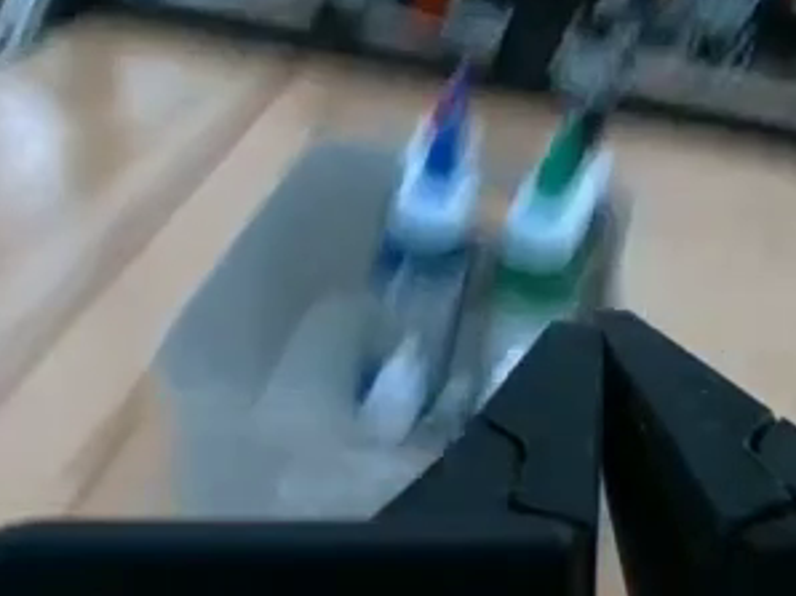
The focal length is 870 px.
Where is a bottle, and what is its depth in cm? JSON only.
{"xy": [540, 260], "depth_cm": 30.6}
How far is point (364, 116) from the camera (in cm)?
61.8
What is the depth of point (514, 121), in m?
0.664
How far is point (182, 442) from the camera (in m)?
0.220
